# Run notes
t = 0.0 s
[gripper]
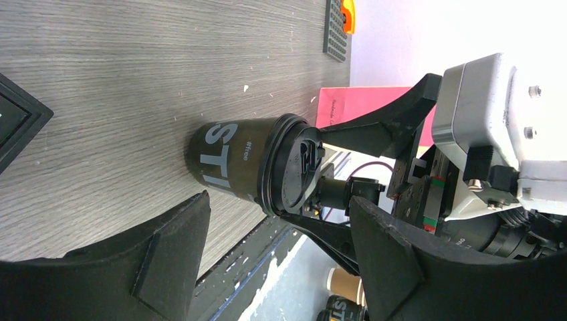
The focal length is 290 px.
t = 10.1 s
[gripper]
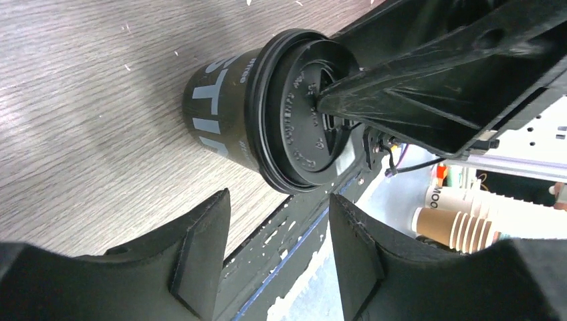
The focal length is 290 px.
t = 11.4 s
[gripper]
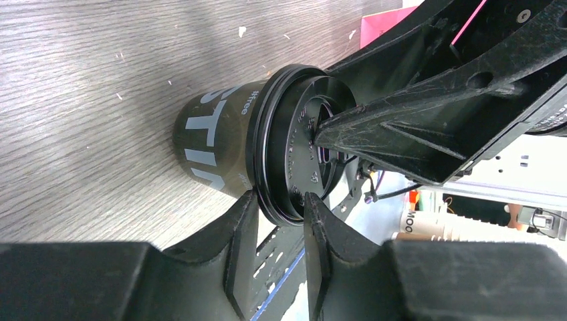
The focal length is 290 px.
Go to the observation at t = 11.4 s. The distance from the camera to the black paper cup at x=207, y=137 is 16.1 cm.
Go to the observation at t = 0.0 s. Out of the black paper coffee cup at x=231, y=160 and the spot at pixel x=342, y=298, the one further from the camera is the spot at pixel x=342, y=298.
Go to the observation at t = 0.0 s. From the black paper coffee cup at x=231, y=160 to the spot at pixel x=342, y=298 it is 75.4 cm.
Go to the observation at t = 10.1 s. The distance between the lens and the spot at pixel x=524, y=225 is 61.4 cm.
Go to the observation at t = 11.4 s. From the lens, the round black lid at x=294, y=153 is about 13.8 cm away.
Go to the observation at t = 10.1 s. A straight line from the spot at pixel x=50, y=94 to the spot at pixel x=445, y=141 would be 20.9 cm long.
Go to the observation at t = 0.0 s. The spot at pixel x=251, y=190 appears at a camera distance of 23.2 cm.
